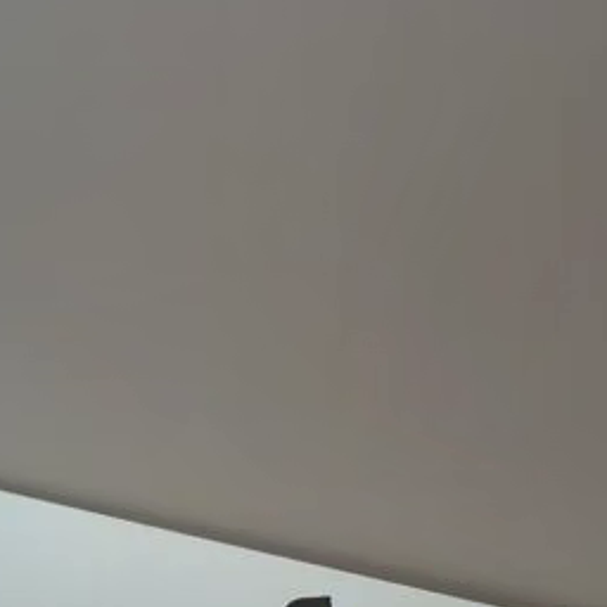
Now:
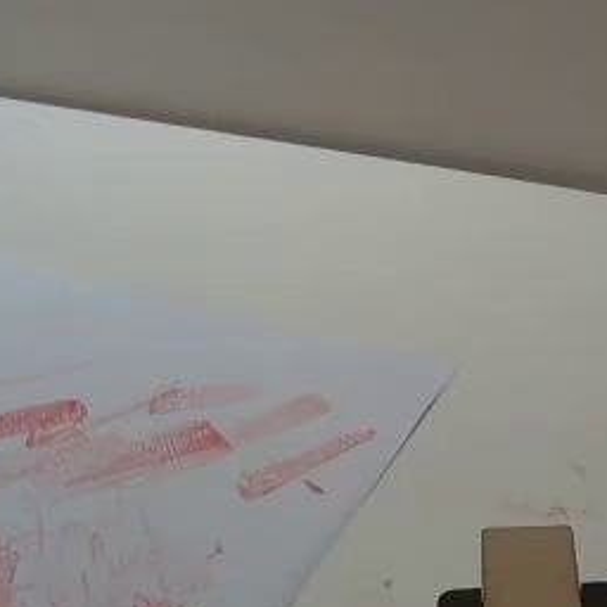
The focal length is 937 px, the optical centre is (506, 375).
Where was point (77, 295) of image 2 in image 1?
out of view
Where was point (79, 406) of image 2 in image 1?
out of view
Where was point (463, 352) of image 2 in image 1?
out of view
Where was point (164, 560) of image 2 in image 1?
out of view
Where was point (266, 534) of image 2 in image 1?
out of view
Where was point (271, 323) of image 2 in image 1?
out of view
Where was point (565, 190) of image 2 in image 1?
out of view
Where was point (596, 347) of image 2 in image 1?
out of view
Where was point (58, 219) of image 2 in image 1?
out of view
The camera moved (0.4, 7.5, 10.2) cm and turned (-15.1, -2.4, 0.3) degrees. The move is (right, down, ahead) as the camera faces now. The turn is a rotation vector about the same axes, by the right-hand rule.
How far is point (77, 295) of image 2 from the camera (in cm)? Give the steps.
Same point in image 1: out of view, so can't triangulate
Depth ~ 34.5 cm
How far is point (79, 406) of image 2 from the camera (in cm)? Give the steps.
Same point in image 1: out of view, so can't triangulate
Depth ~ 29.2 cm
